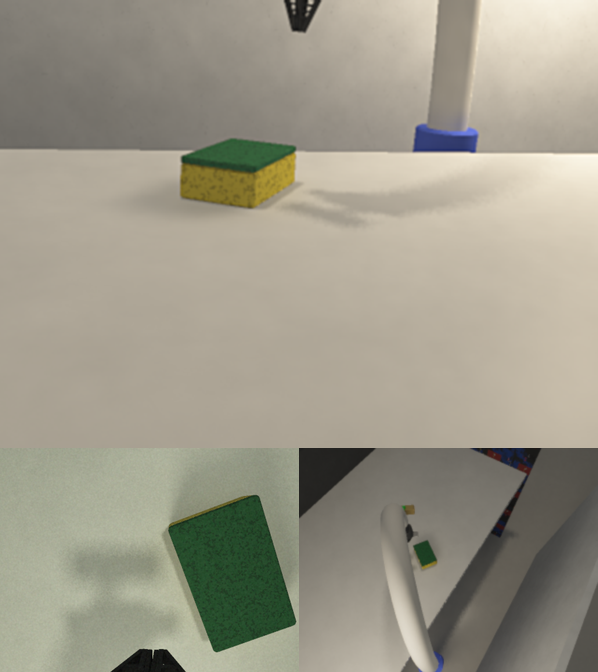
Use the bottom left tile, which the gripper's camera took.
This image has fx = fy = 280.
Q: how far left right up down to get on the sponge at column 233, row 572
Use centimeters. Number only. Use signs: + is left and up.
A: [-5.1, 0.4]
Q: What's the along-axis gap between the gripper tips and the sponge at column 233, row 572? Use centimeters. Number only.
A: 11.0
